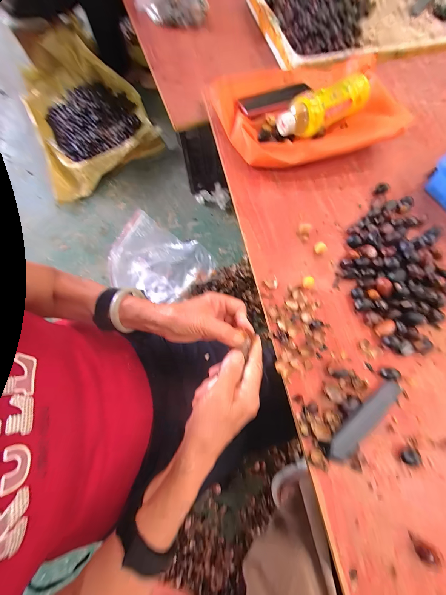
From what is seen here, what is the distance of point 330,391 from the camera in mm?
336

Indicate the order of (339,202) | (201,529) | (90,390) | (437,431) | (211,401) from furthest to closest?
(201,529), (339,202), (437,431), (90,390), (211,401)

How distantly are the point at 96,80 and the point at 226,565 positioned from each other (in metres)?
1.729

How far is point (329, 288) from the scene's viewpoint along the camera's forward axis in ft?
1.282

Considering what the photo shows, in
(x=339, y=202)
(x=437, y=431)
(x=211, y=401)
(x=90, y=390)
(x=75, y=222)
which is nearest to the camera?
(x=211, y=401)

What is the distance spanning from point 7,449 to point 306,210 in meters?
0.505

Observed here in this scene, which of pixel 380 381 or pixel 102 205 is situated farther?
pixel 102 205

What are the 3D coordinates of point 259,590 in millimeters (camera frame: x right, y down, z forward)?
(47, 379, 298)

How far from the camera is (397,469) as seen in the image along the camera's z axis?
1.014ft

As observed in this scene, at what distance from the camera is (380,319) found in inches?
14.28

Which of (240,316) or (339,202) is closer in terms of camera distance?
(240,316)

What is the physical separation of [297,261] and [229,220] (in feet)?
1.810

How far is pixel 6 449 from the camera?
0.606ft

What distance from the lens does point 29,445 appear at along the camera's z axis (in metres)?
0.199

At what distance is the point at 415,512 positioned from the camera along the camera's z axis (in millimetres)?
295

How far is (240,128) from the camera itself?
45.5 centimetres

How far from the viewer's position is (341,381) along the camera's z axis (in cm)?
34.1

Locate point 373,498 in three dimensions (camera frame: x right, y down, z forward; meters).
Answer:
(0.197, 0.263, 0.301)

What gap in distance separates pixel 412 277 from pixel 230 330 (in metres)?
0.323

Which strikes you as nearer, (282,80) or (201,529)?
(282,80)

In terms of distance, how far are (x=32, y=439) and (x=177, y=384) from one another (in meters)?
0.285

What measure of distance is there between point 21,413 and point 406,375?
0.473 metres

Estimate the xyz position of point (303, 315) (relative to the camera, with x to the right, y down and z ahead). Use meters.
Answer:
(0.131, 0.028, 0.374)
